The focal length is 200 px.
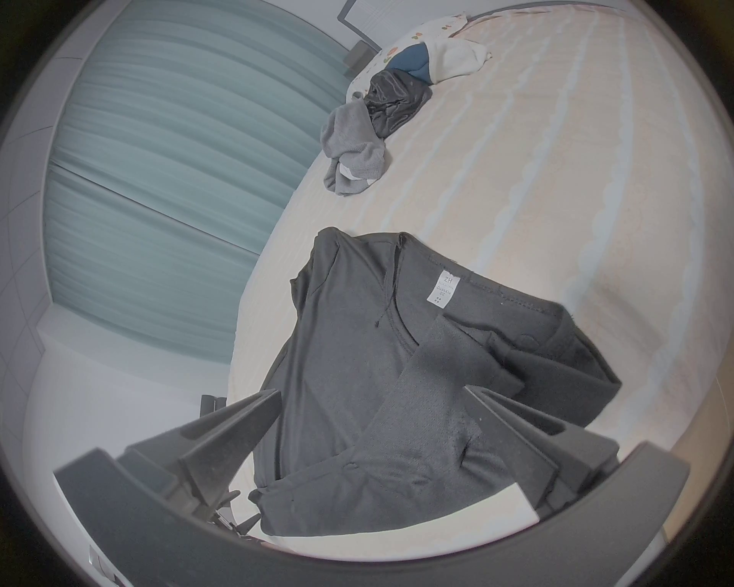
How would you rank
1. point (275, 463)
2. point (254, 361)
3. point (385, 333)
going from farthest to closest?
point (254, 361) → point (275, 463) → point (385, 333)

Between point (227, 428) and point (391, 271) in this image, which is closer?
point (227, 428)

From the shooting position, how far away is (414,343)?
0.556ft

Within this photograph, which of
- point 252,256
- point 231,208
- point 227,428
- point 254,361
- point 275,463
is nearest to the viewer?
point 227,428

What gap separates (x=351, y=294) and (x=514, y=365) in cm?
19.9

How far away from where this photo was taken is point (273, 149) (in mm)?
1103

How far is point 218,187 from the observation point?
1102mm

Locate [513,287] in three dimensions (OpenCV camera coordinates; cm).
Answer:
(10.9, -0.5, 12.6)

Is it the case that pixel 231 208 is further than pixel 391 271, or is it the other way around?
pixel 231 208

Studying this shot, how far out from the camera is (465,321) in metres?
0.144

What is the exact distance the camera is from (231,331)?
189.8 centimetres

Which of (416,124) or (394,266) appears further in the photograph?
(416,124)

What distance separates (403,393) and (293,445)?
0.766 ft

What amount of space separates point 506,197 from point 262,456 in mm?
594

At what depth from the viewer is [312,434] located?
22.6 cm

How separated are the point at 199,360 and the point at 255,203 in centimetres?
212.1

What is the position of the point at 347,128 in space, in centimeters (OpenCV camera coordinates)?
(-3.6, -32.0, 31.4)

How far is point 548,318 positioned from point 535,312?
10 millimetres

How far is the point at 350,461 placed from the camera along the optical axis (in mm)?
160

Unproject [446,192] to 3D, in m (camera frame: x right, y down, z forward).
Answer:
(0.091, -0.116, 0.201)

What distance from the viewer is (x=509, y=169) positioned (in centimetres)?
14.6

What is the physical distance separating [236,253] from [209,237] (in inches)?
10.09

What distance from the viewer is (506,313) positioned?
123 mm
